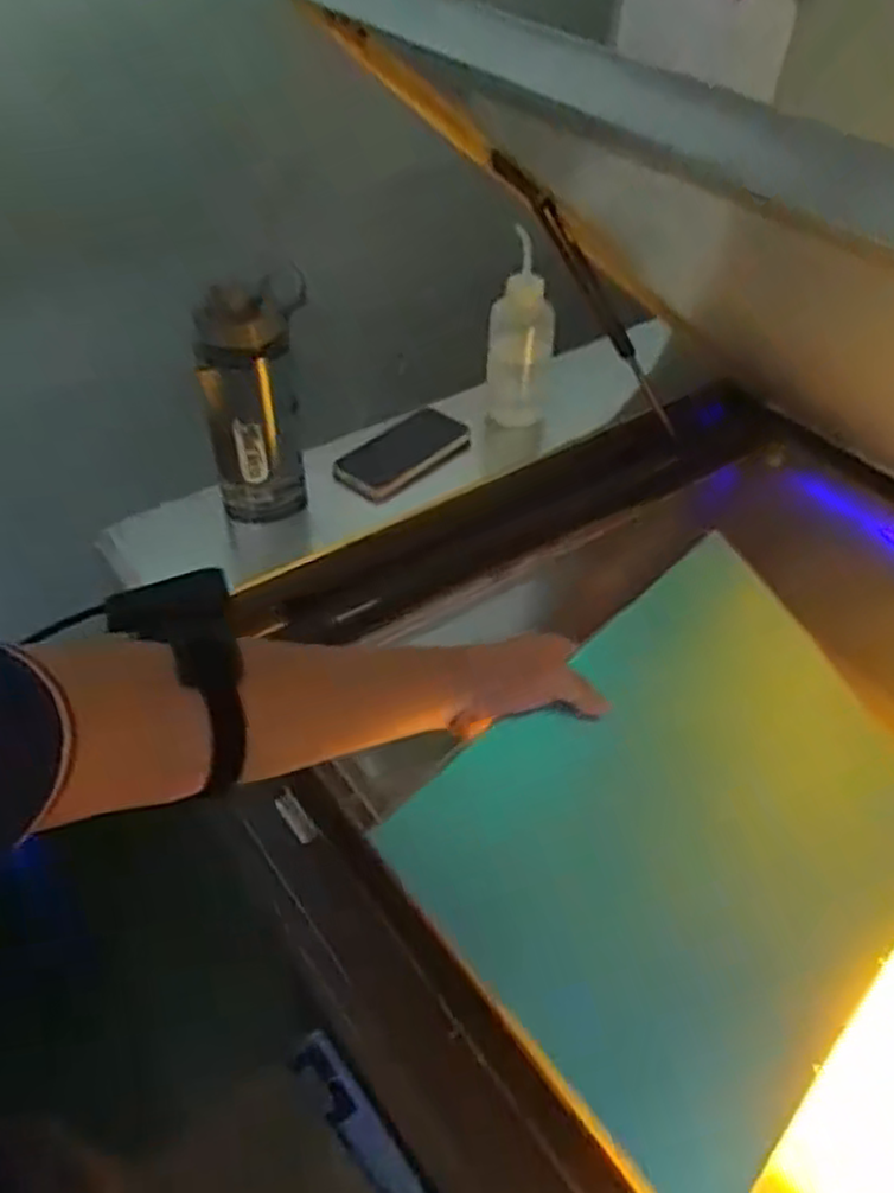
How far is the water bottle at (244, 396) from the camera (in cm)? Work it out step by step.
Edge pixels: (264, 275), (263, 524)
Real size ~ 23.9 cm
Size in pixels = sqrt((264 - 263)**2 + (524 - 275)**2) = 249 px
Focal length ~ 900 px
Depth = focal length * real size / size in pixels = 900 * 23.9 / 249 = 86.4 cm
